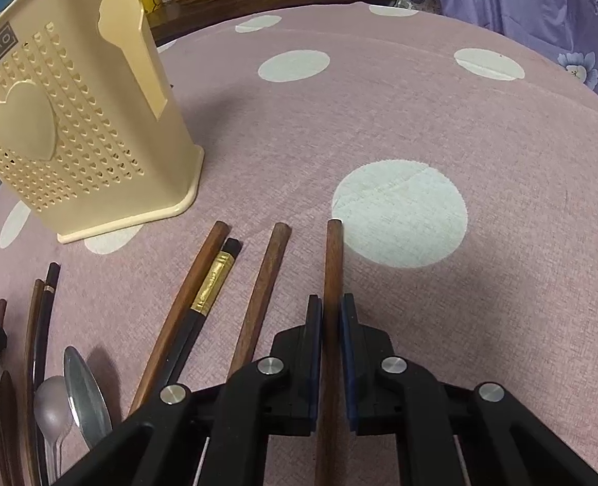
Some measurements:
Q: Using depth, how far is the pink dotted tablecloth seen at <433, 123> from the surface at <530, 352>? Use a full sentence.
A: The 3D distance between the pink dotted tablecloth seen at <433, 123> and the surface at <530, 352> comes to 0.152 m.
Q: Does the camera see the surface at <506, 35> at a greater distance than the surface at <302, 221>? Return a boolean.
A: True
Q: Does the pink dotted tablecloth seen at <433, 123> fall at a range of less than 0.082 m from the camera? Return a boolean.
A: False
